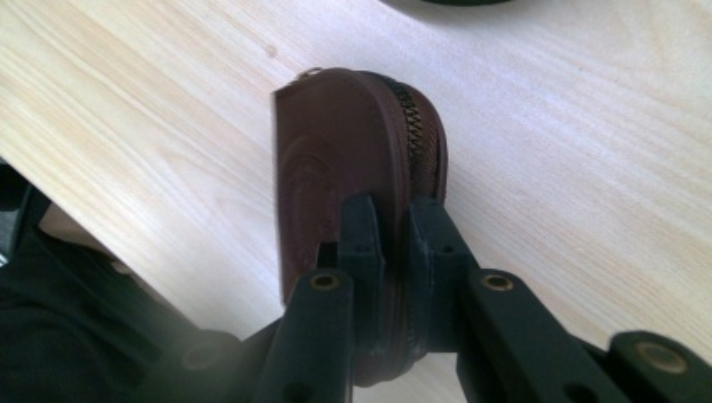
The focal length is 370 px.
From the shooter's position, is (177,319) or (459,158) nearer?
(459,158)

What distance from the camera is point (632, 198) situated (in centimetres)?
15.3

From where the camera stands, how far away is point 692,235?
0.493 feet

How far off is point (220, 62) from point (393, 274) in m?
0.147

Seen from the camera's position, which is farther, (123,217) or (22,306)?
(22,306)

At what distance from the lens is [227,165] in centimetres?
19.3

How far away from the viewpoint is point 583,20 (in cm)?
14.9

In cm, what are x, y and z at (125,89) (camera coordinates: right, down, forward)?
(-12.8, -6.2, 20.1)

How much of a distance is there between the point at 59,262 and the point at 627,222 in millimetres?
381

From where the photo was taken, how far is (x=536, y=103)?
0.157 meters

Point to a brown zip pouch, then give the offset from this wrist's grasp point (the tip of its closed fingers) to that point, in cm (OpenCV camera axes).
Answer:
(353, 168), offset (-0.9, -1.8, 1.4)

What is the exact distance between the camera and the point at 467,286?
0.072m

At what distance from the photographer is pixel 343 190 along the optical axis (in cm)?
13.4

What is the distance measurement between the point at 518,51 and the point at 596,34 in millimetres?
31

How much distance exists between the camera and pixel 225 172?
7.63 inches

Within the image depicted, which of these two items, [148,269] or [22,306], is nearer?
[148,269]

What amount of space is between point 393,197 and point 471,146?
0.074 metres

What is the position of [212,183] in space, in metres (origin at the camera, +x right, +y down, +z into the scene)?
(-0.077, -0.009, 0.197)
